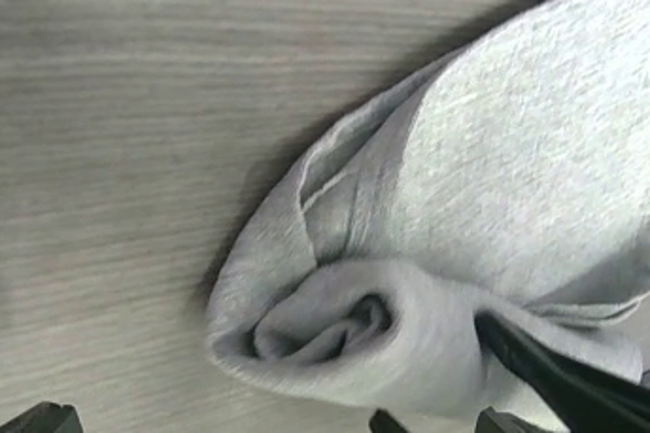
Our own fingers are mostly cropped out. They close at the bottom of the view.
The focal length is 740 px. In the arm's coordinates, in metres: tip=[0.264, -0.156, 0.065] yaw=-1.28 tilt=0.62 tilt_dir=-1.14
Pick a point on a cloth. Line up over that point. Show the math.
Cloth: pixel (499, 184)
Spot straight below the gripper: (148, 275)
Error right in the image ≈ 0.125 m
Error up in the image ≈ -0.022 m (as if seen from straight overhead; perspective puts the point's pixel above the landing spot)
Image right, in the arm's axes = (cos(yaw), sin(yaw)) = (cos(-1.28), sin(-1.28)) = (0.287, -0.958)
Image up, in the arm's axes = (-sin(yaw), cos(yaw)) = (0.958, 0.287)
Move = error right × image right + error up × image up = 0.125 × (0.287, -0.958) + (-0.022) × (0.958, 0.287) = (0.015, -0.126) m
Goal = tip + move = (0.264, -0.156) + (0.015, -0.126) = (0.279, -0.282) m
Length of the move = √(0.015² + (-0.126)²) = 0.127 m
Lined up before the move (within 0.02 m)? 0.127 ≥ 0.02, so no
